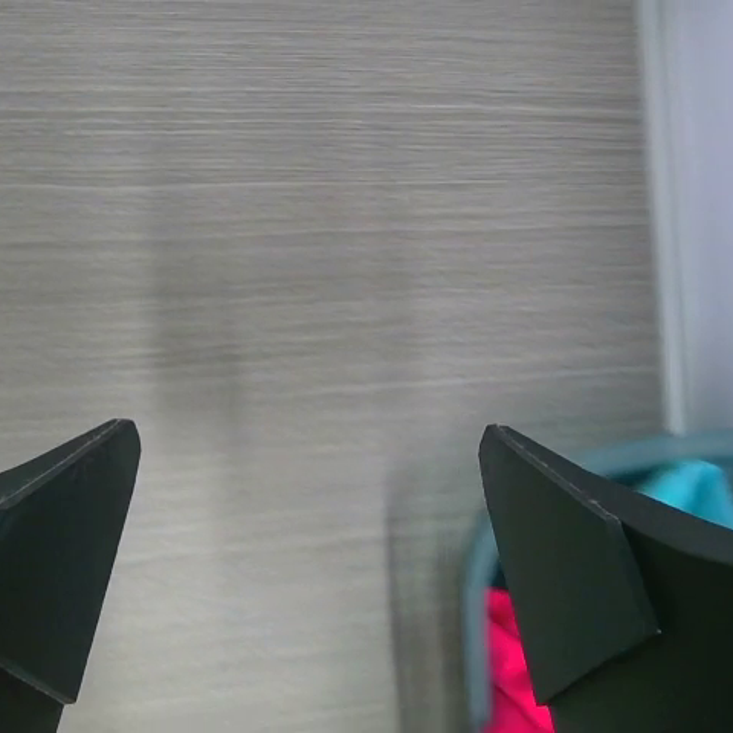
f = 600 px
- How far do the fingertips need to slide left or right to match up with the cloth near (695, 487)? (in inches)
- Right by 8.8 inches
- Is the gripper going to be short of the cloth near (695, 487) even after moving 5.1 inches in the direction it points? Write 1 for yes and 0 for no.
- 0
